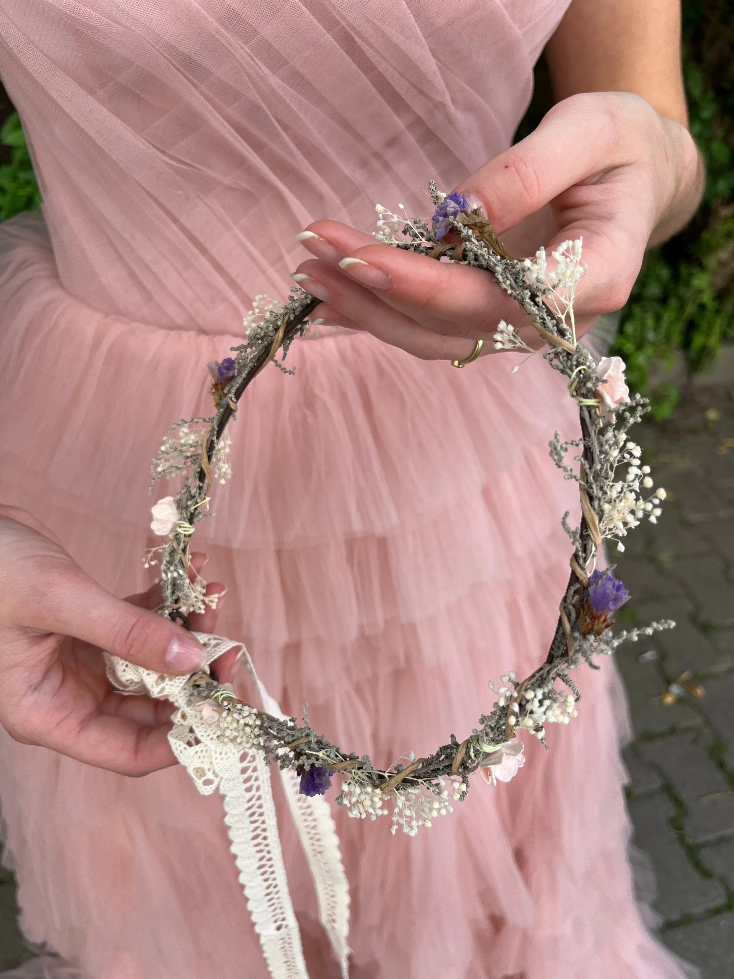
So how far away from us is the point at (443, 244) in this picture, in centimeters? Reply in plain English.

As far as I can tell, the point at (443, 244) is 34.0 centimetres from the camera.

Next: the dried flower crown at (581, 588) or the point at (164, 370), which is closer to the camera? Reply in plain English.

Of the dried flower crown at (581, 588) and the point at (164, 370), the camera is closer to the dried flower crown at (581, 588).

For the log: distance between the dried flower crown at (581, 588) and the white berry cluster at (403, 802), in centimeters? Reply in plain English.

Between the dried flower crown at (581, 588) and the white berry cluster at (403, 802), the distance is 10.1 centimetres.

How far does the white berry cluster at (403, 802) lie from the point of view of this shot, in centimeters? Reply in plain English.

The white berry cluster at (403, 802) is at a depth of 36.0 centimetres.

